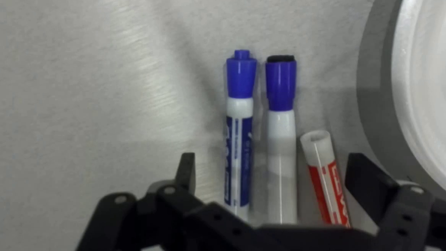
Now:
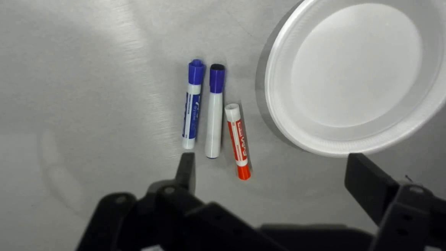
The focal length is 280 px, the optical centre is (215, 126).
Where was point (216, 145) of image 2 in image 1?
[290, 215]
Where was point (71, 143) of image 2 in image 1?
[37, 227]
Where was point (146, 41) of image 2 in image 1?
[142, 29]
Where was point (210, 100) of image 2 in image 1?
[270, 127]
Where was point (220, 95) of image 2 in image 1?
[289, 114]
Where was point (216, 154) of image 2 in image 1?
hidden
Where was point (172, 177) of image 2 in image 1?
on the gripper
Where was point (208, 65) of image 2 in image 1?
[260, 59]
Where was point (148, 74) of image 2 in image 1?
[153, 91]
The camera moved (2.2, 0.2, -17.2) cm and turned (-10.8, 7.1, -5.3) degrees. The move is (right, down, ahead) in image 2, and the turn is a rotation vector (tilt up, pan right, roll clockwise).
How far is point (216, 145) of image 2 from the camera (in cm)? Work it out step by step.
In image 1: (290, 215)
Lens distortion: small
Without the rotation = (290, 215) rotated by (10.8, -7.1, 5.3) degrees = (246, 163)
Shift in x = 246 − 216 = 30 px
Pixels from centre = 246 − 215 = 31 px
Depth = (focal length × move right − pixels from centre × move ahead) ÷ shift = (280 × 2.2 − 31 × (-17.2)) ÷ 30 = (616 − (-533.2)) ÷ 30 = 1149.2 ÷ 30 = 38.3 cm
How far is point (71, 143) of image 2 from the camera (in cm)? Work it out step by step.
In image 1: (37, 227)
Lens distortion: small
Without the rotation = (37, 227) rotated by (10.8, -7.1, 5.3) degrees = (-13, 158)
Shift in x = -13 − 71 = -84 px
Pixels from centre = -13 − 215 = -228 px
Depth = (focal length × move right − pixels from centre × move ahead) ÷ shift = (280 × 2.2 − (-228) × (-17.2)) ÷ (-84) = (616 − 3921.6) ÷ (-84) = -3305.6 ÷ (-84) = 39.4 cm
